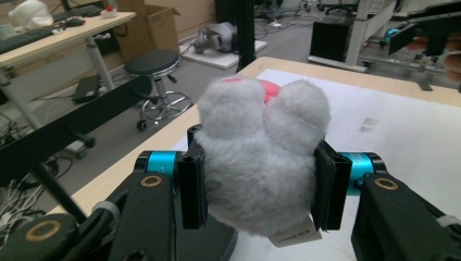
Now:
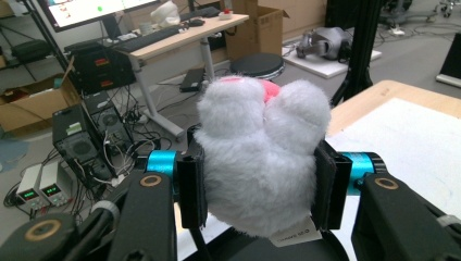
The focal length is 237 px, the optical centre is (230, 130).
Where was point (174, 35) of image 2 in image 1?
[47, 37]
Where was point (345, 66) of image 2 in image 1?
[238, 57]
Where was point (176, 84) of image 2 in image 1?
[67, 96]
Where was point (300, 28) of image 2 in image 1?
[194, 26]
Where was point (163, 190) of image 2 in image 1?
on the gripper
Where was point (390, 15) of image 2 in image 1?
[268, 11]
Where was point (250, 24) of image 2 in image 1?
[141, 23]
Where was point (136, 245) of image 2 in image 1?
on the gripper
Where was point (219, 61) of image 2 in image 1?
[115, 66]
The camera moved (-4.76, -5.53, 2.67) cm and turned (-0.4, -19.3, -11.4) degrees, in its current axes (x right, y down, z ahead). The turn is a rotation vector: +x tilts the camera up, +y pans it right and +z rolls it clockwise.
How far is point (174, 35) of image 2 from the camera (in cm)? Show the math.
Match in image 1: (47, 37)
Lens distortion: small
Corrected for the turn = (47, 37) rotated by (0.4, 19.3, 11.4) degrees = (168, 28)
Disparity in y = 28 - 35 = -7 px, too small to triangulate
Depth ≈ 136.8 cm
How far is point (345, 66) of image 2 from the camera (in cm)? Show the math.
Match in image 1: (238, 57)
Lens distortion: small
Corrected for the turn = (238, 57) rotated by (0.4, 19.3, 11.4) degrees = (338, 61)
Disparity in x = 338 - 345 = -7 px, too small to triangulate
Depth ≈ 209.7 cm
